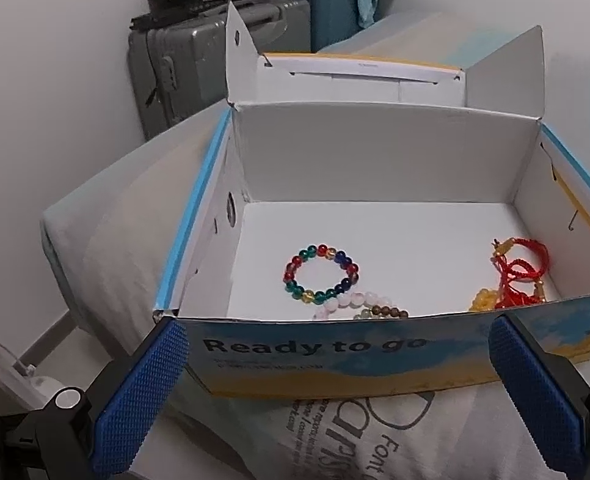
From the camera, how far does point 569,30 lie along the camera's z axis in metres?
0.862

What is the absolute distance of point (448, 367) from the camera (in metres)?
0.223

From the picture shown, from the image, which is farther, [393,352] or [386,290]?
[386,290]

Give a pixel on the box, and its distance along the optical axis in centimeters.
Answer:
[383, 355], 20.7 centimeters

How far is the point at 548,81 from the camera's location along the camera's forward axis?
768 millimetres

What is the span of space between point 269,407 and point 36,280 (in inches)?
32.62

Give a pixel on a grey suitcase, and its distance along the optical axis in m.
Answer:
[193,62], 0.673 m

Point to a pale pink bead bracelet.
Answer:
[352,303]

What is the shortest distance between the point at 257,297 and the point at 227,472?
0.567 metres

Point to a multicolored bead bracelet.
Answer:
(322, 276)

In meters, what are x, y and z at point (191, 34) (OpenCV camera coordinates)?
(-0.213, -0.395, 0.639)

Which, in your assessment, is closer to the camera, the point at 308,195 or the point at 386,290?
the point at 386,290

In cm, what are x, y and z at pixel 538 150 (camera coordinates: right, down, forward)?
(26.1, -9.5, 33.6)

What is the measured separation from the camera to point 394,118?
34.1cm

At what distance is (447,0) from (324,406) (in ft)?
4.481

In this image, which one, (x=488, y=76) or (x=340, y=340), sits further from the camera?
(x=488, y=76)

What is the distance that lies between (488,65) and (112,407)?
57.1 centimetres

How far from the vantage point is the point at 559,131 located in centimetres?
57.7

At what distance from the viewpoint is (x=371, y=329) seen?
183 mm

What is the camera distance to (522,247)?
0.352 metres

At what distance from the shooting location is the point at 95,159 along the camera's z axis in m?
0.839
